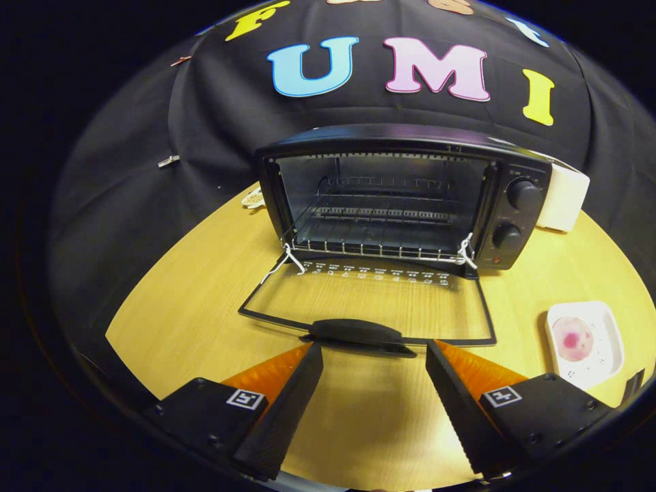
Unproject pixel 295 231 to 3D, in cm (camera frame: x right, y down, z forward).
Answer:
(-4.7, -2.3, 31.7)

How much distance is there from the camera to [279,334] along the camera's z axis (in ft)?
0.833

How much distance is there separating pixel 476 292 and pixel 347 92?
76.2 cm

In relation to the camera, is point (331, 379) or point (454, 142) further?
point (331, 379)

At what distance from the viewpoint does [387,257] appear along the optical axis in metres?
0.284

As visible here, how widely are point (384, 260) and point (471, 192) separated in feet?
0.545

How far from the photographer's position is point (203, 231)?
1.864ft

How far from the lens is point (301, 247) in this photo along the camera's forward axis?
32.2 cm

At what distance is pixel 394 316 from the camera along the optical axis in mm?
241

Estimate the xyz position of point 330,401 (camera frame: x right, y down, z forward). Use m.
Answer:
(-0.009, 0.173, 0.170)

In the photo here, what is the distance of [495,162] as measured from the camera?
0.164 metres

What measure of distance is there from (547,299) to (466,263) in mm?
146

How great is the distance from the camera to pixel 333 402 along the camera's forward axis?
16.9 centimetres

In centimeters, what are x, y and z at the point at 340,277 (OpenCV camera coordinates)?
(1.7, 5.1, 31.5)

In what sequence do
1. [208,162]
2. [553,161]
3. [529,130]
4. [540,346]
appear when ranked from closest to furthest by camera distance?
[540,346], [553,161], [529,130], [208,162]

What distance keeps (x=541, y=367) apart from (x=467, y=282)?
17.1 cm

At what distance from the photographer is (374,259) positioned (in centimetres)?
32.9

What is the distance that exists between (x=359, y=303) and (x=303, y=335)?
82 millimetres

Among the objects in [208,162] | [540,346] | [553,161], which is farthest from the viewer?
[208,162]

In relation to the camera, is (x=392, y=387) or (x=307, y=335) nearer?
(x=392, y=387)

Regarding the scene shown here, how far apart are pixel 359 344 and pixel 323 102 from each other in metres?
0.797

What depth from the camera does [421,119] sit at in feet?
1.915

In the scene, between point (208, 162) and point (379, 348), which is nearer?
point (379, 348)
